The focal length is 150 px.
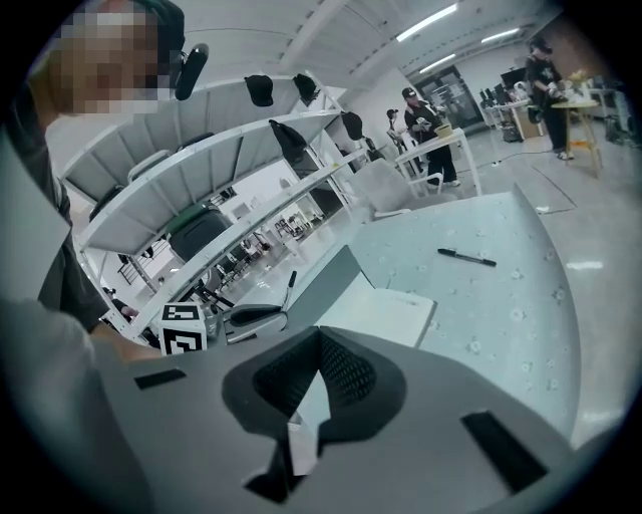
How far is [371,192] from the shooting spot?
3.441ft

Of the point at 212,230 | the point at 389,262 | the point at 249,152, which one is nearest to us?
the point at 389,262

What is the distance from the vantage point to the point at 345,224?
1.097m

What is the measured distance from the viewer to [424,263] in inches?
13.25

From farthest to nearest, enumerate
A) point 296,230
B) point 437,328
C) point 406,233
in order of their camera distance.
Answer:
point 296,230
point 406,233
point 437,328

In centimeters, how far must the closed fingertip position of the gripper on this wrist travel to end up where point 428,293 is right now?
28.1

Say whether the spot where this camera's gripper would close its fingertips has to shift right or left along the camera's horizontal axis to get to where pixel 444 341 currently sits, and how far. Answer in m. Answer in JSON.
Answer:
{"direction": "right", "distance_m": 0.202}

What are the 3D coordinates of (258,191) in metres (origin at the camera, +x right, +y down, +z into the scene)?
(-1.993, -1.929, 4.307)

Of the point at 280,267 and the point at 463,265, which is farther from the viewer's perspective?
the point at 280,267

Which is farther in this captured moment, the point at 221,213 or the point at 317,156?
the point at 317,156

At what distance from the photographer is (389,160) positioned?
3.931 metres

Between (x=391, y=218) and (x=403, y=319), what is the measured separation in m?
0.500

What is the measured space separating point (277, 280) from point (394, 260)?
0.730 metres

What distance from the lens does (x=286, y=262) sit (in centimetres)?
115.3

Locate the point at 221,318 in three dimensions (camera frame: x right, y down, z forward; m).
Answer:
(-0.168, 0.109, 0.213)

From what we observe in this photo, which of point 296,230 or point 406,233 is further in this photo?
point 296,230

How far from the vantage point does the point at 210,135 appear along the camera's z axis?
0.651m

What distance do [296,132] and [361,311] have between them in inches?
35.37

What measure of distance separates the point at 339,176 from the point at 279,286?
147.9cm

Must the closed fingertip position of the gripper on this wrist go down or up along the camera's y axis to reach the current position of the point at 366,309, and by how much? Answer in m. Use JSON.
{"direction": "down", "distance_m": 0.077}

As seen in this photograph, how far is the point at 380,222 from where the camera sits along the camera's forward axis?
0.674 m

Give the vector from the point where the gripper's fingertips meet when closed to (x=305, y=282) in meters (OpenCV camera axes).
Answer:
(-0.063, 0.066, 0.500)

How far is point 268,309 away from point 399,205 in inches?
49.31

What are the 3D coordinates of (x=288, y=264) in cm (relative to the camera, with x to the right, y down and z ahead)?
(-24.6, 8.0, 107.1)

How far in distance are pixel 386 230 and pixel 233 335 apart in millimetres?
595

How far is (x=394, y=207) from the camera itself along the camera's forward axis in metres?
1.107

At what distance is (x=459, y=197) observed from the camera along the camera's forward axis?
1.476m
